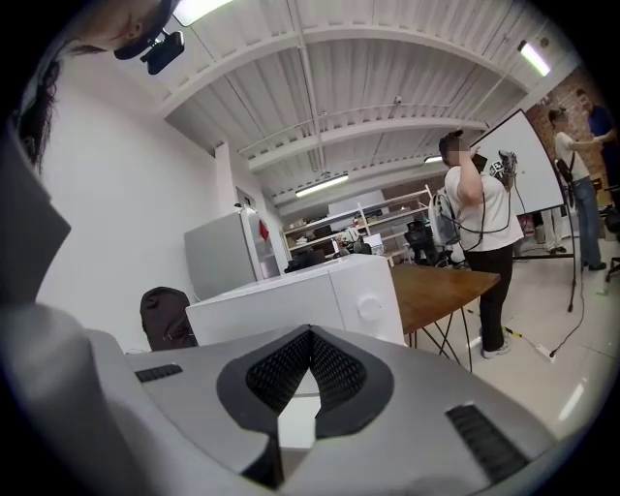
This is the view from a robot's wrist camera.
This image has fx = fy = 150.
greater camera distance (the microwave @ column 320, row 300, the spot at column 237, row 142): The spot at column 237, row 142
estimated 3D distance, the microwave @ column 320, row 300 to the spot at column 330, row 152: 310 cm
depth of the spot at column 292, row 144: 204 cm
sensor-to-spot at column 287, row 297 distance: 24 cm
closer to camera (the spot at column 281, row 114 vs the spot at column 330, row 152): The spot at column 281, row 114
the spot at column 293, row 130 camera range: 181 cm
